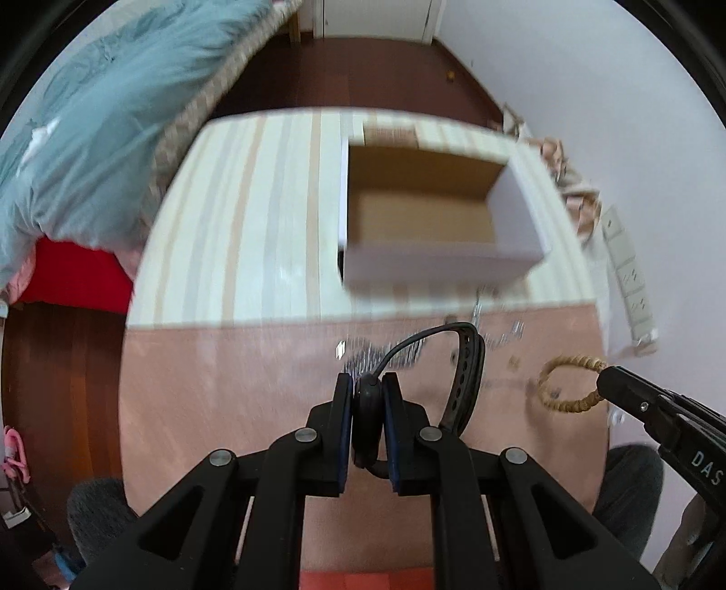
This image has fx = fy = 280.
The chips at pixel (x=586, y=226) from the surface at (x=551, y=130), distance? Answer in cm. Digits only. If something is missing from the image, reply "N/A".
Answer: N/A
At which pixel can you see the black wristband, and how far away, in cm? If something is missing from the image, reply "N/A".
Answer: (x=468, y=377), 12 centimeters
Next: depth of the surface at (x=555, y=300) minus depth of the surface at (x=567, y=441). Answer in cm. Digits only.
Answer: 5
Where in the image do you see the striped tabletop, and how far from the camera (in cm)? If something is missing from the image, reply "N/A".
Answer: (x=254, y=218), 27 centimeters
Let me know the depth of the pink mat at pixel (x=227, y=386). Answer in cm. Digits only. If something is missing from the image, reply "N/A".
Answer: 22
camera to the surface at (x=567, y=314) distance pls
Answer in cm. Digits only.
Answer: 27
